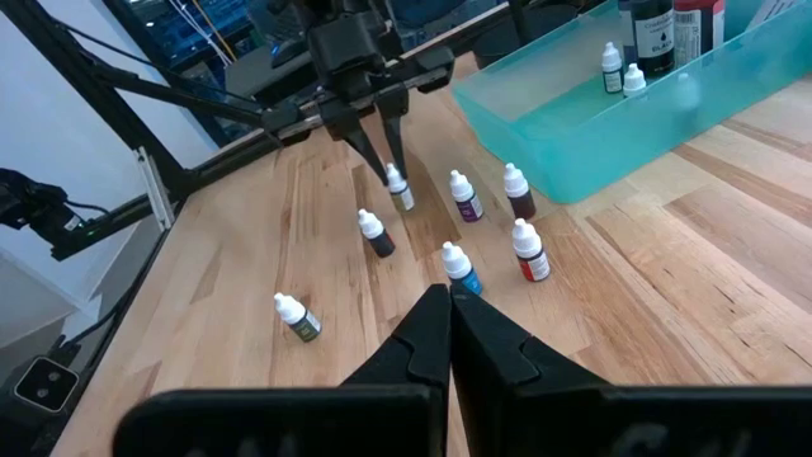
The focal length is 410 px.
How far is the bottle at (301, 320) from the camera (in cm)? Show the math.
Physical span ≈ 4.8 cm
Opposite edges: (275, 294), (316, 336)
Span in the image = √((316 - 275)² + (336 - 294)²) = 59 px
Depth = focal length · physical span / span in the image = 410 · 4.8 / 59 = 33.4 cm
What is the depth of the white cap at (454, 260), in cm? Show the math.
Physical span ≈ 2.6 cm
Opposite edges: (446, 243), (463, 277)
Span in the image = √((463 - 446)² + (277 - 243)²) = 38 px
Depth = focal length · physical span / span in the image = 410 · 2.6 / 38 = 28.1 cm
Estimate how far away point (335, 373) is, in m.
0.296
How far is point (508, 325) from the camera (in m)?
0.079
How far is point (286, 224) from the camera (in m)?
0.504
